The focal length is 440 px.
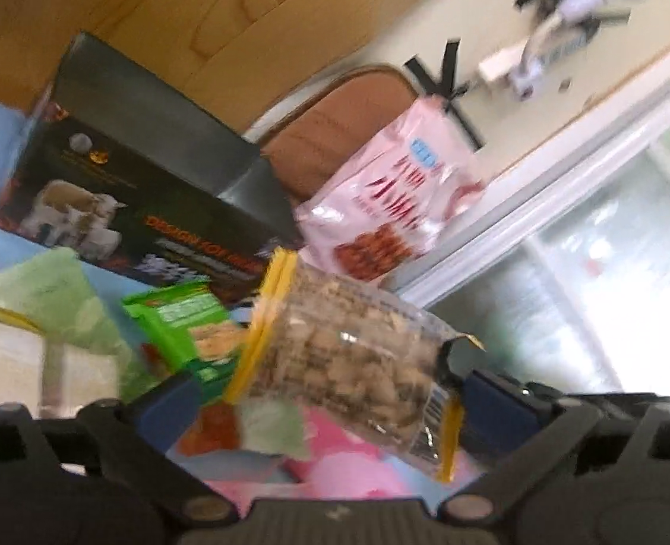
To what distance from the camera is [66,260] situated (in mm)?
191

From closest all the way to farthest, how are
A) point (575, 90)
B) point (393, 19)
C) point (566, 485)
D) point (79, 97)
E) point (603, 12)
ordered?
1. point (566, 485)
2. point (79, 97)
3. point (393, 19)
4. point (603, 12)
5. point (575, 90)

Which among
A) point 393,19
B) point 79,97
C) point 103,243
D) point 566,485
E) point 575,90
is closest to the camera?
point 566,485

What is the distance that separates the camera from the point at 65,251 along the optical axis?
0.192 metres

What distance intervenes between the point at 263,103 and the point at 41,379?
0.351 metres

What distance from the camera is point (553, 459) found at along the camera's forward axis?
70 millimetres

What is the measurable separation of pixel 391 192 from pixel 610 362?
0.435 metres

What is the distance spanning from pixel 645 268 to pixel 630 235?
6.0 cm

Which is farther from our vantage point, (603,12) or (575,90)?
(575,90)

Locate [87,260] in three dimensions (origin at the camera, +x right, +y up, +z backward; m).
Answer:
(-0.149, 0.007, -0.237)

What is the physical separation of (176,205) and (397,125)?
0.267 meters

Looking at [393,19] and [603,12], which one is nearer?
[393,19]

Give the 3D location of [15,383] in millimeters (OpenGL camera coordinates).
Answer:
(-112, -39, -122)

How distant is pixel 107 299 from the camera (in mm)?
237

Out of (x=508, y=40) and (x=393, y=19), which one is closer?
(x=393, y=19)

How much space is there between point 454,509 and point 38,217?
23.7 centimetres

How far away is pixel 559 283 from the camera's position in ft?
2.049

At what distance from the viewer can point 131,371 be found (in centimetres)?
20.6

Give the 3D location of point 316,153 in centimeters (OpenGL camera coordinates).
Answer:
(-2.1, 13.0, -47.4)

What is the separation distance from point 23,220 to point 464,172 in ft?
1.480

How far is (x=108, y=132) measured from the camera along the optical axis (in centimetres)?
19.2

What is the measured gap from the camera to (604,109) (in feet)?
2.015

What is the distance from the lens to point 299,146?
46.0 cm
